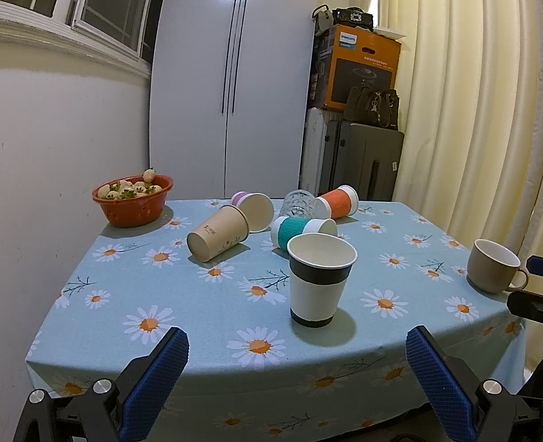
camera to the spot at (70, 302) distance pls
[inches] 11.5 in
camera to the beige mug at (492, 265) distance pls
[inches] 13.1 in
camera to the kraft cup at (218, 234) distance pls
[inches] 16.1 in
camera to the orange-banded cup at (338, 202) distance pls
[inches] 22.8 in
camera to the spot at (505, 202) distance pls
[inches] 29.1 in
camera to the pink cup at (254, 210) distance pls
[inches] 20.2 in
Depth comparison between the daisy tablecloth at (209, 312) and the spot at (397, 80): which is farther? the spot at (397, 80)
